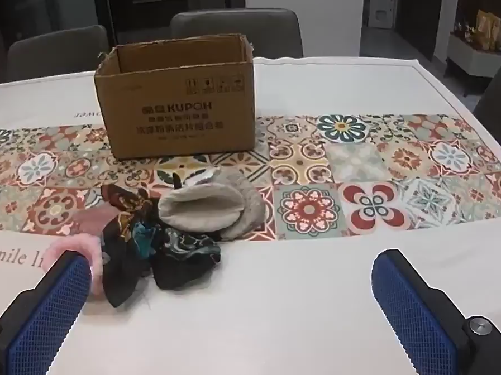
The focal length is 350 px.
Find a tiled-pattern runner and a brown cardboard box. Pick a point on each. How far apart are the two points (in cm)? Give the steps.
Tiled-pattern runner: at (326, 174), depth ≈ 49.6 cm
Brown cardboard box: at (168, 96), depth ≈ 48.3 cm
Gap in the image plane ≈ 25.6 cm
Depth gap = 49.6 − 48.3 = 1.3 cm
Distance = √(gap in the image plane² + depth gap²) = √(25.6² + 1.3²) = 25.6 cm
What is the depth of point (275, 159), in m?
0.530
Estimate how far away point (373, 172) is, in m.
0.492
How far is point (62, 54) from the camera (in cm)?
92.2
